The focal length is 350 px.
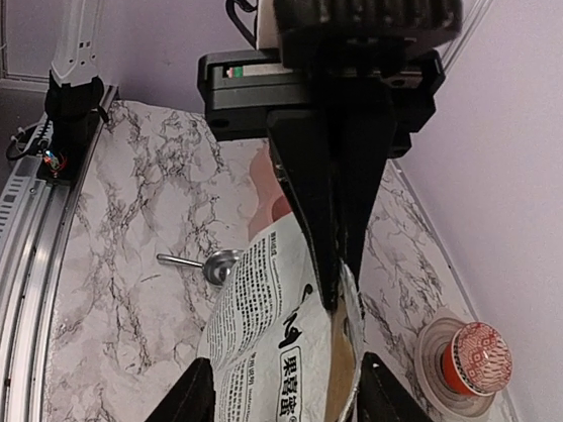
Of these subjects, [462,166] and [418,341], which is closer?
[418,341]

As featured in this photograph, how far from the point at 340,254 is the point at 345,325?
0.088ft

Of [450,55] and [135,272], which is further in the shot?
[450,55]

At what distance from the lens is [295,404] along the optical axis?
0.413 feet

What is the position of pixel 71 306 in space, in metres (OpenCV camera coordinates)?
(-0.254, 0.117, 0.359)

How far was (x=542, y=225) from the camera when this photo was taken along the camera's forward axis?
51.9cm

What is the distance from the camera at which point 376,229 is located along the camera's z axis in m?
0.67

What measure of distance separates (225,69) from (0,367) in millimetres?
398

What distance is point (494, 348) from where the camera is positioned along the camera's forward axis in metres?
0.46

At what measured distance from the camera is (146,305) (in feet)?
1.32

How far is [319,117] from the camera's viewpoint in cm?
12.0

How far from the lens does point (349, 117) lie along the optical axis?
0.12m

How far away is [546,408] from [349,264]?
0.64 meters

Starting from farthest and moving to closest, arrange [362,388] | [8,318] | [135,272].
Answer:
[135,272] > [8,318] > [362,388]

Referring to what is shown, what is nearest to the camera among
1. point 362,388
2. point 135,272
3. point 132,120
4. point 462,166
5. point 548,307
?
point 362,388

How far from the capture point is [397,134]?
16.5cm

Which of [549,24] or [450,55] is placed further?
[450,55]

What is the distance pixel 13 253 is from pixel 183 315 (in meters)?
0.25

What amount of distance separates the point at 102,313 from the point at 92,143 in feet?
1.06

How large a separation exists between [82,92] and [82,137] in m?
0.10

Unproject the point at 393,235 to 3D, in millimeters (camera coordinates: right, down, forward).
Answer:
(226, 51, 678)

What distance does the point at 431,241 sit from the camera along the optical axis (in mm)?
713

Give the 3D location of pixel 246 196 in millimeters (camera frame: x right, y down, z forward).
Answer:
(-61, -25, 604)
